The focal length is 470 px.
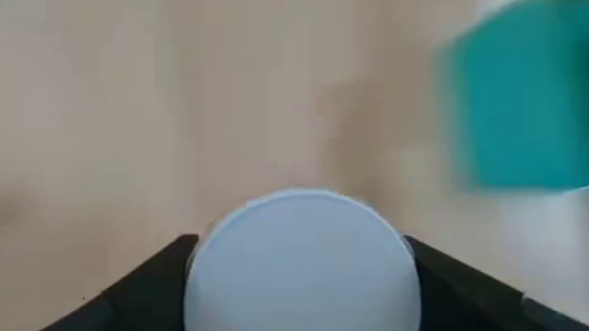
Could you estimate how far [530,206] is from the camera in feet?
1.369

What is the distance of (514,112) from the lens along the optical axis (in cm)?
34.0

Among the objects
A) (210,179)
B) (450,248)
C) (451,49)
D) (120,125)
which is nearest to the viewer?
(120,125)

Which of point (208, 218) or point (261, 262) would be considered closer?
point (261, 262)

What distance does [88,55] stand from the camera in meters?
0.238

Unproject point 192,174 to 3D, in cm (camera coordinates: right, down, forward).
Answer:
(-5.8, 0.5, 25.8)

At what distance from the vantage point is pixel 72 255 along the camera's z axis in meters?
0.217

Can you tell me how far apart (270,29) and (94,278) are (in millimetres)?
185

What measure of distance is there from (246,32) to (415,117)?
0.475ft

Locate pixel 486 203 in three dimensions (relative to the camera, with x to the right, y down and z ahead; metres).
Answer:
(0.151, 0.031, 0.388)

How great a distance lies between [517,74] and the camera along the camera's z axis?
33.6 cm

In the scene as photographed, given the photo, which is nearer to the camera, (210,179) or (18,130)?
(18,130)

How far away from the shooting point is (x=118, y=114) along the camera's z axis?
9.52 inches

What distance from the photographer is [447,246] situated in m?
0.357

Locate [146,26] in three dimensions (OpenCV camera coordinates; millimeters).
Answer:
(-84, -78, 259)

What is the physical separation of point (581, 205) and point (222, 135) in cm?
36.0

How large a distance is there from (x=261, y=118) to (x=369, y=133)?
0.280 ft

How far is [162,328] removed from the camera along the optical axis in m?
0.076

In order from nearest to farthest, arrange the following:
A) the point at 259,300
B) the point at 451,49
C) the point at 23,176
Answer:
the point at 259,300 < the point at 23,176 < the point at 451,49

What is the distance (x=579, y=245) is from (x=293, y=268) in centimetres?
44.2

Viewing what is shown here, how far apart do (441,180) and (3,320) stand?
11.85 inches

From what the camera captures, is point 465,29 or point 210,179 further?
point 465,29

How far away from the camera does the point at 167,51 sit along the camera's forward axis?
26.3 centimetres
